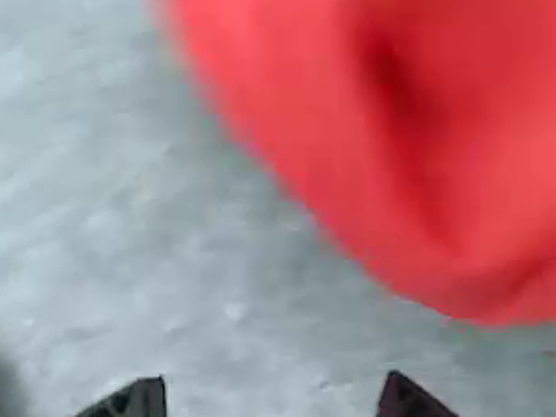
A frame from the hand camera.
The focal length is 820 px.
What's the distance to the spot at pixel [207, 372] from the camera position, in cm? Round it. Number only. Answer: 23
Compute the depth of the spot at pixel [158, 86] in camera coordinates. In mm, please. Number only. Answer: 239
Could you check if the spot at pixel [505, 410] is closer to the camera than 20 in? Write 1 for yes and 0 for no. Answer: 1
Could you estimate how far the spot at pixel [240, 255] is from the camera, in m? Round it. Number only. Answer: 0.23
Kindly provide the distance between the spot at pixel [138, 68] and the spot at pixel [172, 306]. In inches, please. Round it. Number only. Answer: 3
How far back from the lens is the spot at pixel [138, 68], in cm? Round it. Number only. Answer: 24
